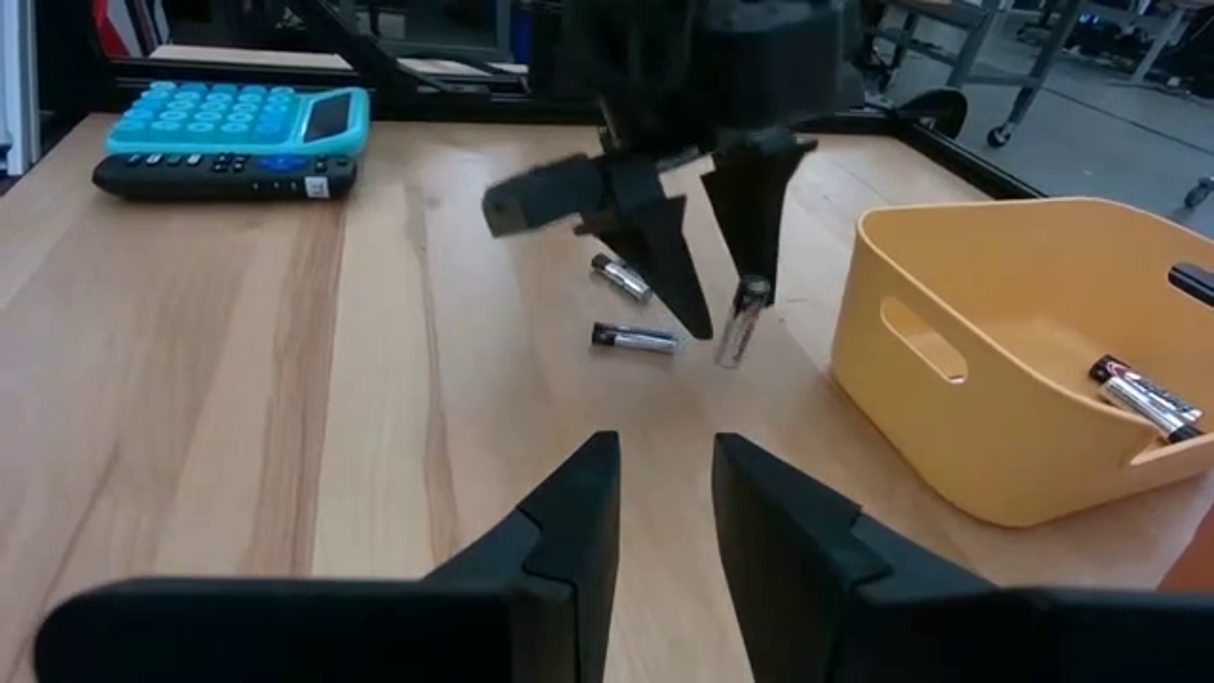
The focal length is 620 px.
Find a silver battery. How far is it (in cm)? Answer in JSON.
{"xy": [752, 295], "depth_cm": 29.2}
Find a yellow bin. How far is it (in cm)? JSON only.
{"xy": [1006, 291], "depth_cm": 35.0}
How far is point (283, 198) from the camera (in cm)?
37.6
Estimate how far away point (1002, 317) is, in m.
0.359
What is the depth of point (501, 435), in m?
0.253
